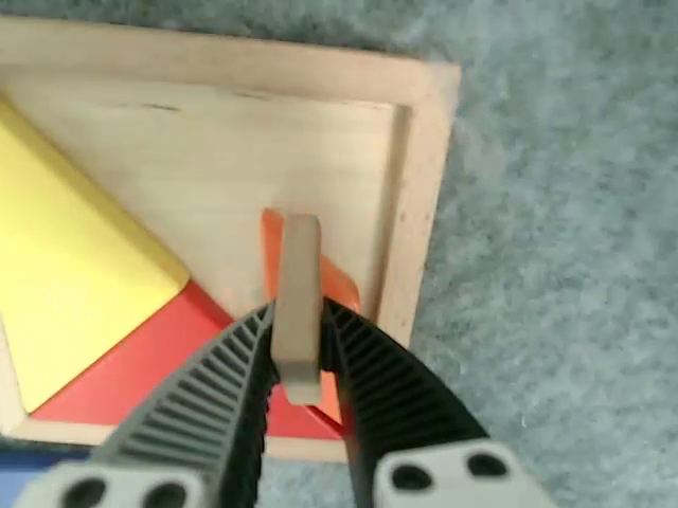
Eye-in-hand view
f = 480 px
depth of the tray @ [424, 202] ... 4.8 in.
point [659, 342]/point [435, 447] farther from lens ... Point [659, 342].
point [449, 461] depth from viewpoint ... 2.9 in.
point [619, 245] distance from viewpoint ... 5.1 in.
closer one (point [529, 458], point [643, 98]) ... Point [643, 98].
